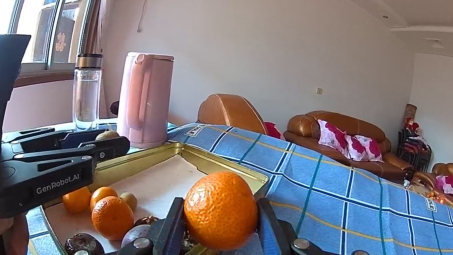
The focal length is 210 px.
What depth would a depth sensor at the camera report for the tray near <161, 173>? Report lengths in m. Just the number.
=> 0.351
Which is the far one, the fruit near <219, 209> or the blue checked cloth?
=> blue checked cloth
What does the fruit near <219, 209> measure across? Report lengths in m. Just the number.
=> 0.037
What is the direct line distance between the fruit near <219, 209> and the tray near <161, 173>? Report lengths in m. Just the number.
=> 0.273
